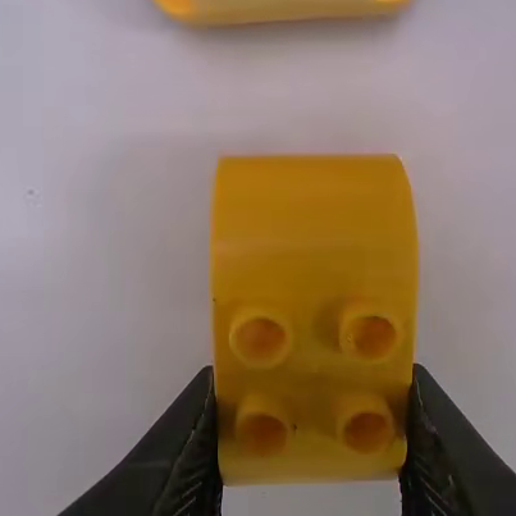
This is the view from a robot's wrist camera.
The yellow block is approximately 31 millimetres in width.
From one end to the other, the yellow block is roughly 54 millimetres.
